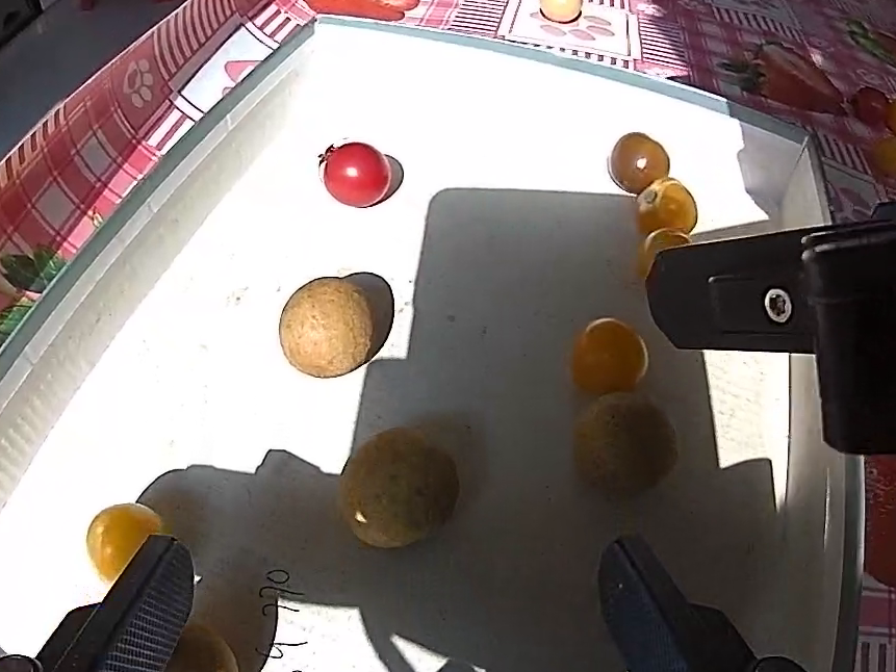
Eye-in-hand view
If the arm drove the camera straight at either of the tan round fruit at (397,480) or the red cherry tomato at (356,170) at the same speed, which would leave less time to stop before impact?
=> The tan round fruit
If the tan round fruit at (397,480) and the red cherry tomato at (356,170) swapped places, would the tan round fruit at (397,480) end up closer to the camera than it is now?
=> No
